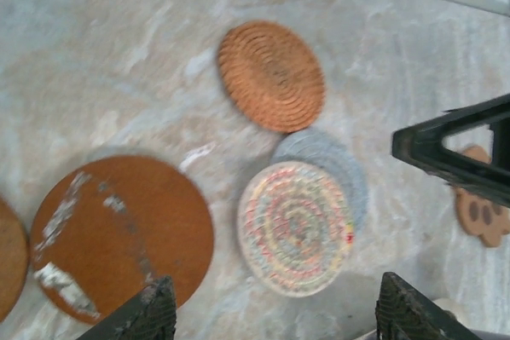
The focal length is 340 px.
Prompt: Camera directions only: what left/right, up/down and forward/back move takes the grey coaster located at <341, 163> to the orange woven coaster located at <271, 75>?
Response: Left 7 centimetres / up 8 centimetres / back 2 centimetres.

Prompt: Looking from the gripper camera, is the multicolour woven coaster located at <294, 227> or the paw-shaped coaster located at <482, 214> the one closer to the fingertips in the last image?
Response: The multicolour woven coaster.

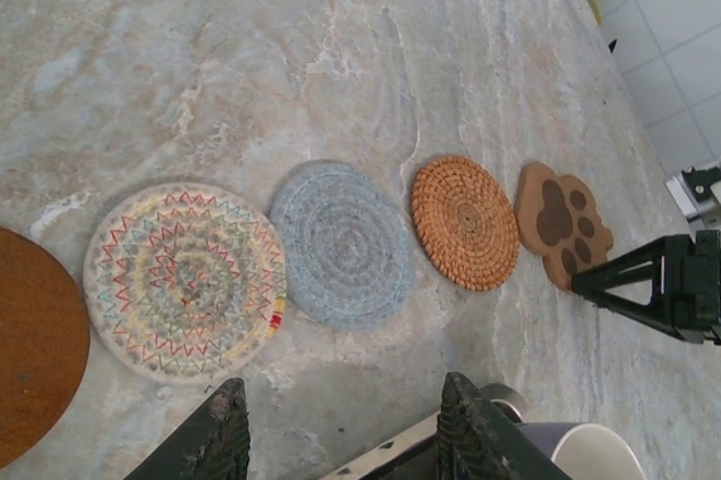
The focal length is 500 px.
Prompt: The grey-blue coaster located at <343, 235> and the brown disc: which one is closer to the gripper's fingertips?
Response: The brown disc.

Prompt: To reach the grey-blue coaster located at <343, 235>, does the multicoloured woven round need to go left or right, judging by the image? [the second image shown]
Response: Right.

